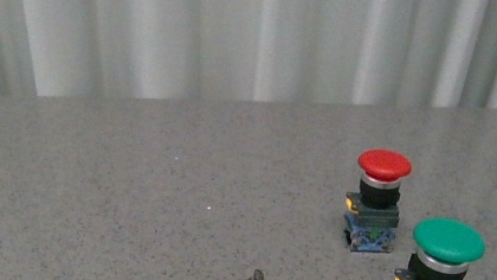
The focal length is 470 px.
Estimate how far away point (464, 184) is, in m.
0.477
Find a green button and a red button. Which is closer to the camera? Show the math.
Green button: pixel (449, 241), depth ≈ 26.3 cm
Red button: pixel (387, 166), depth ≈ 34.4 cm
Comparison: 26.3 < 34.4
Closer to the camera: green button
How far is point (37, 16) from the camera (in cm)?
63.7
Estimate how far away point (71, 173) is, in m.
0.492
